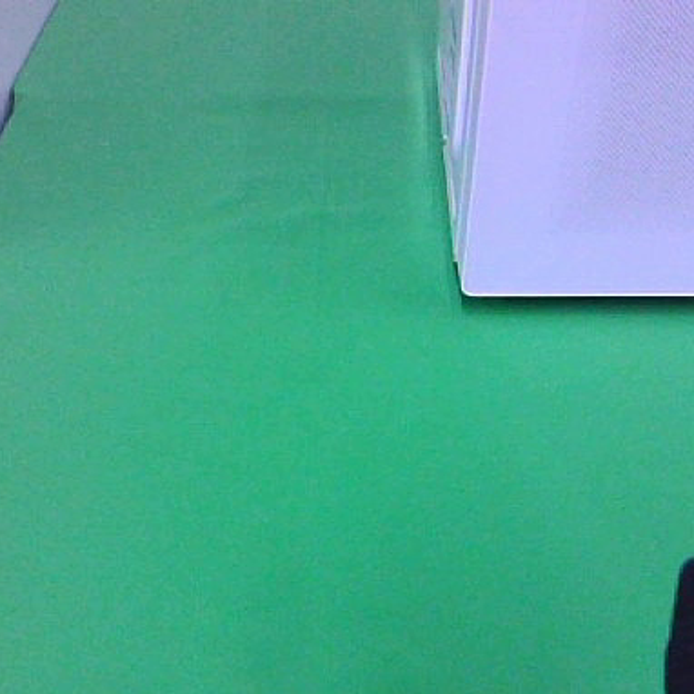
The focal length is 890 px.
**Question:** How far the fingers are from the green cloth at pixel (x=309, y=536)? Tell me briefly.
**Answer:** My estimate: 32.1 cm.

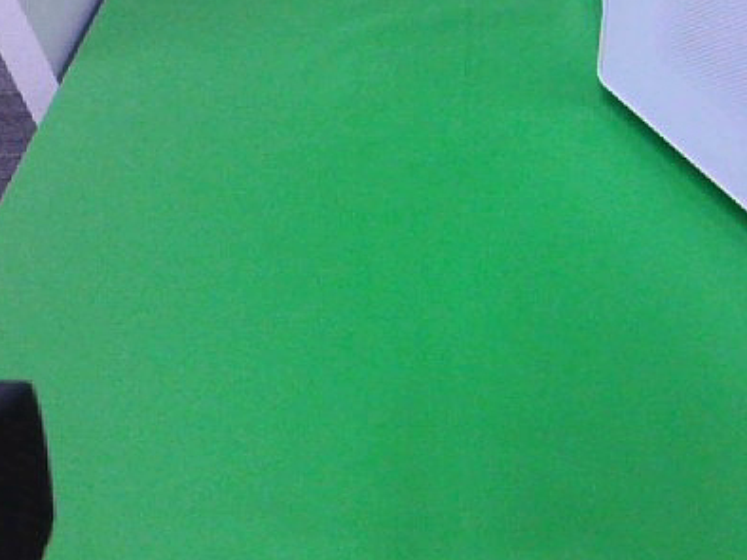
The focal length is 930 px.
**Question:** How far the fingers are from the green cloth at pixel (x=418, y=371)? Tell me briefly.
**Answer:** My estimate: 31.0 cm.

